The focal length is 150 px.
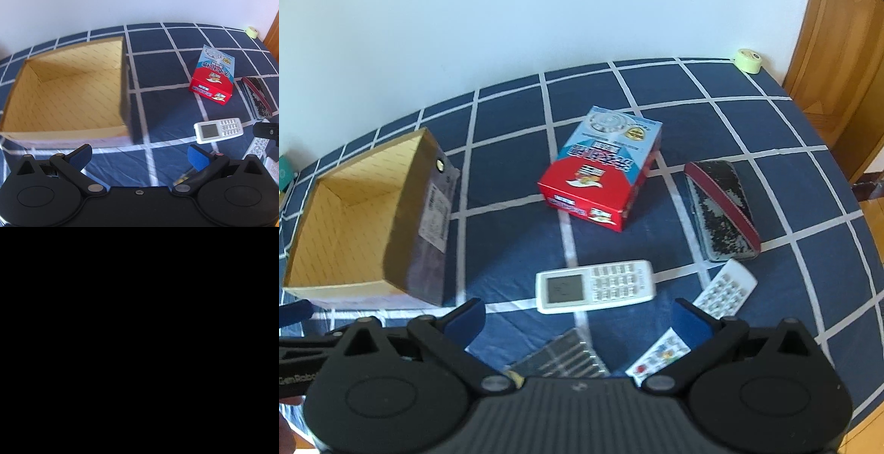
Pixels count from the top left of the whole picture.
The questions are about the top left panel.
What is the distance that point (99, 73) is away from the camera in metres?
0.41

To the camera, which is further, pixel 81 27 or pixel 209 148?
pixel 81 27

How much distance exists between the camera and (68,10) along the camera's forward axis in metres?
0.44

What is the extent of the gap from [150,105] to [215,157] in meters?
0.28

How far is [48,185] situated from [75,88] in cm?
37.5

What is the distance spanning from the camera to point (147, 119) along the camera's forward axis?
0.35m

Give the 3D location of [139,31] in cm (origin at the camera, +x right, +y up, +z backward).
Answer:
(-0.1, 31.3, -50.8)

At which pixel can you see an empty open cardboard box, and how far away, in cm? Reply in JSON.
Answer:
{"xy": [63, 97], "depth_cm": 37.7}

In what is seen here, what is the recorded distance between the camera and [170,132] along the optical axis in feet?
1.08

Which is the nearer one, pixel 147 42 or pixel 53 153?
pixel 53 153

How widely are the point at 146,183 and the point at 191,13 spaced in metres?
0.64

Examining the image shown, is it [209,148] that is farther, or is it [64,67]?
[64,67]

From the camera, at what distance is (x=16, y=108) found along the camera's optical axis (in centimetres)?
29.8

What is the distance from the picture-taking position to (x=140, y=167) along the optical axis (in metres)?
0.30

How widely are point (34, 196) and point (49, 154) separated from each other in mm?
329

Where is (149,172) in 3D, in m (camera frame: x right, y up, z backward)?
(0.020, -0.123, -0.293)

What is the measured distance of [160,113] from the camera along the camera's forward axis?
0.35 metres

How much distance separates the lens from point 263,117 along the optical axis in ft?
1.01
